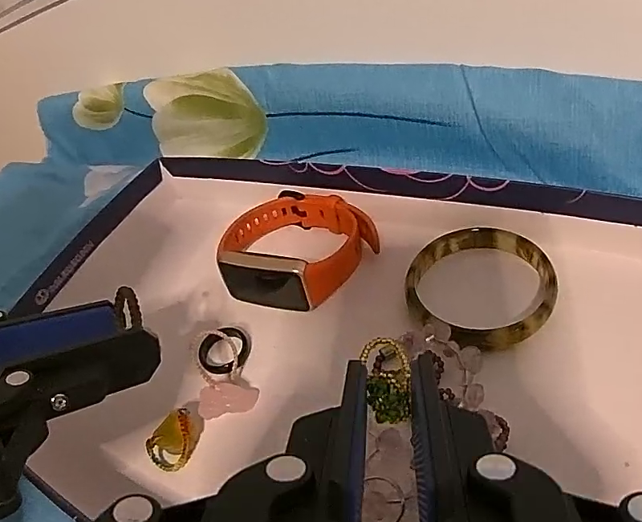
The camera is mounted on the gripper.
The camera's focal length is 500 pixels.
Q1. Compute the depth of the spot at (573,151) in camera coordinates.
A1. 233 mm.

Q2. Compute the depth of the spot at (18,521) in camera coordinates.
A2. 161 mm.

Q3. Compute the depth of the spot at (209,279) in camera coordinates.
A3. 238 mm.

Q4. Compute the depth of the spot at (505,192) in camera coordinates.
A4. 197 mm.

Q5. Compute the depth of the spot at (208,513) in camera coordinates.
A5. 69 mm.

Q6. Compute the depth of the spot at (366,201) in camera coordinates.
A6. 232 mm.

